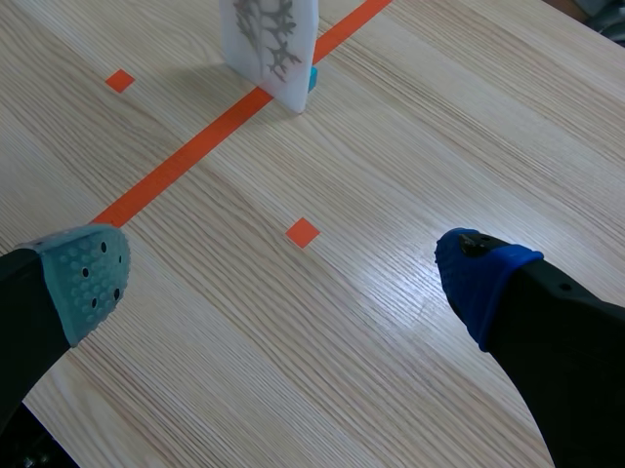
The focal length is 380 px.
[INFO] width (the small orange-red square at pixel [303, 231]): 20 mm
